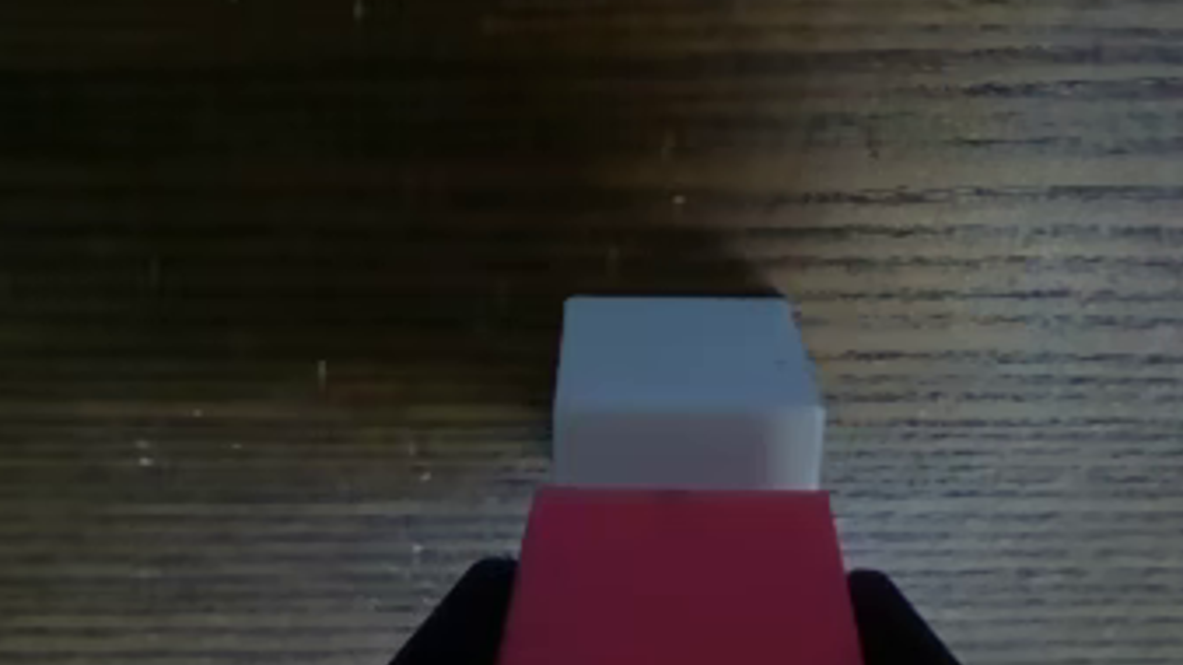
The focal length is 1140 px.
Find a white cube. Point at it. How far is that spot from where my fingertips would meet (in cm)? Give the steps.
Where the fingertips would meet: at (667, 639), depth: about 9.6 cm
White cube: at (684, 411), depth: about 10.7 cm
Forward = object depth - fingertip depth = 10.7 - 9.6 = 1.1 cm
Right of the fingertips: about 0.2 cm
Down from the fingertips: about -1.8 cm
Straight-line distance = sqrt(forward^2 + right^2 + down^2) = sqrt(1.1^2 + 0.2^2 + (-1.8)^2) = 2.1 cm
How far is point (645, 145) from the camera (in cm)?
12.6
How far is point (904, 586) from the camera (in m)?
0.146
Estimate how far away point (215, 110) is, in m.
0.123
